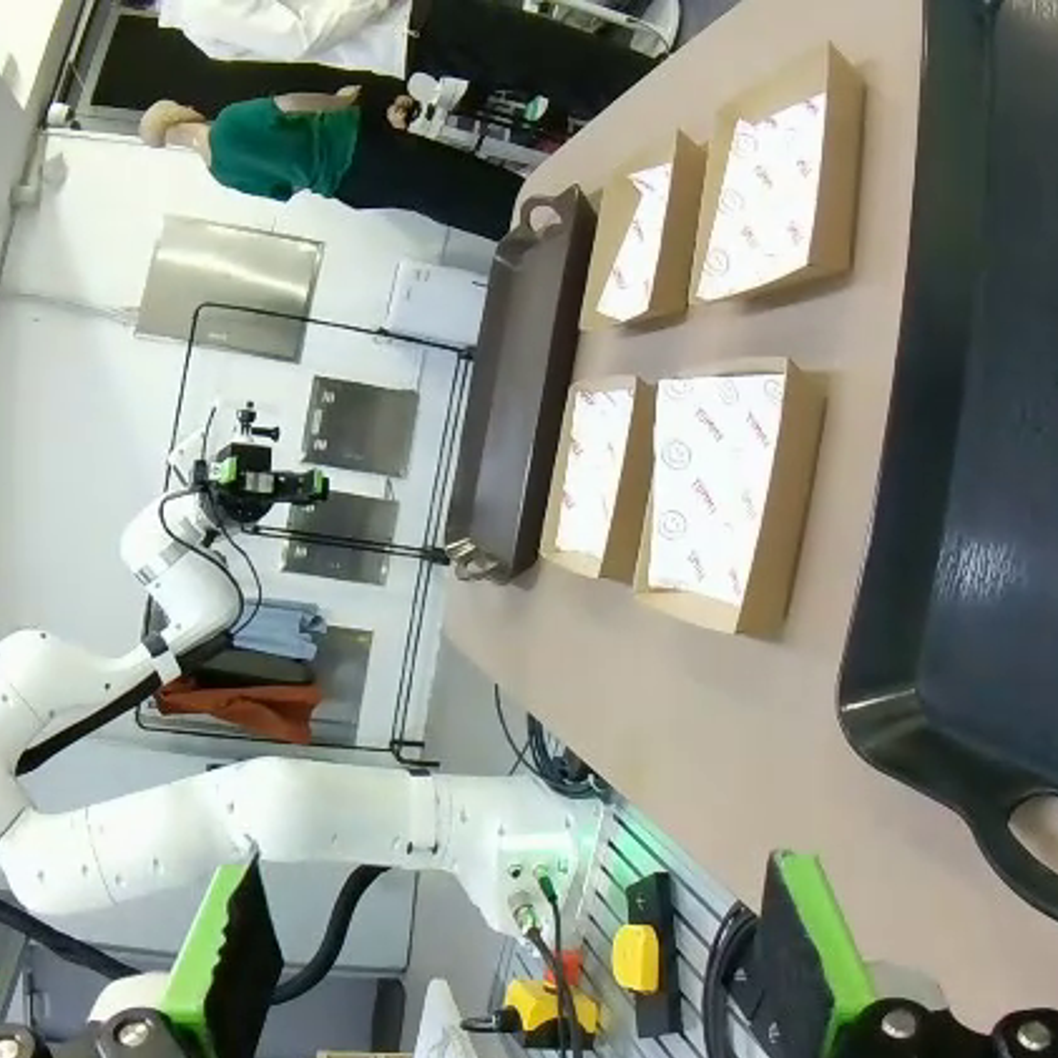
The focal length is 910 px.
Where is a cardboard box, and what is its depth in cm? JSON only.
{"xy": [740, 425], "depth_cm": 47.8}
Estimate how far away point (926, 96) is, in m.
0.326
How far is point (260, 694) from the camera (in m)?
4.129
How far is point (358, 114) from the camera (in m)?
2.543
